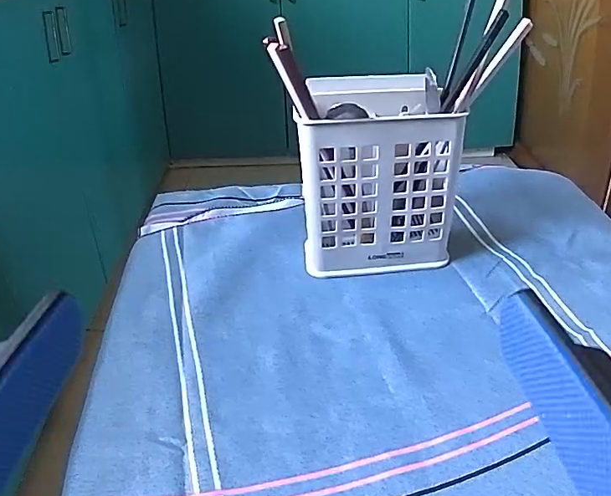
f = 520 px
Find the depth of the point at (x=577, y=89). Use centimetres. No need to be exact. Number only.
132

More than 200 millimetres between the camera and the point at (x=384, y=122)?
Yep

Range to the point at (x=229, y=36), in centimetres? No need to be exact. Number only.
157

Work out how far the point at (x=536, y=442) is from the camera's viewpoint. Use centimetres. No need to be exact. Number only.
32

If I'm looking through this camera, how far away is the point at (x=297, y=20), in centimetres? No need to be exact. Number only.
155

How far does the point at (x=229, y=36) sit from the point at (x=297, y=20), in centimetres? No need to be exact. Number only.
23

